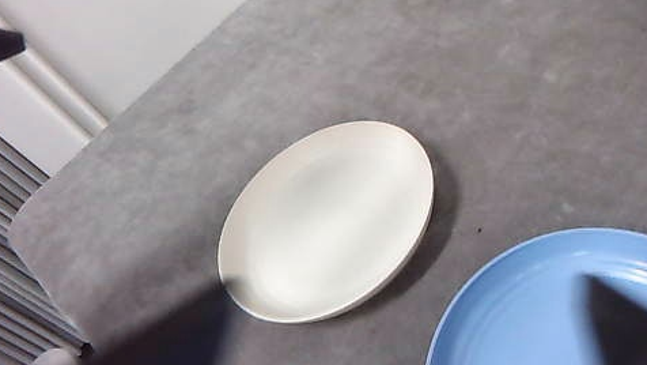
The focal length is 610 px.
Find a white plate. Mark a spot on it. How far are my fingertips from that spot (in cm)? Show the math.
Where the fingertips would meet: at (412, 294), depth: about 12.3 cm
White plate: at (325, 224), depth: about 53.6 cm
Ahead = object depth - fingertip depth = 53.6 - 12.3 = 41.3 cm
Right of the fingertips: about -7.3 cm
Down from the fingertips: about 3.8 cm
Straight-line distance = sqrt(ahead^2 + right^2 + down^2) = sqrt(41.3^2 + (-7.3)^2 + 3.8^2) = 42.1 cm
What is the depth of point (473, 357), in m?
0.397
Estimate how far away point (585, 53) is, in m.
0.554
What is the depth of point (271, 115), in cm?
67.5
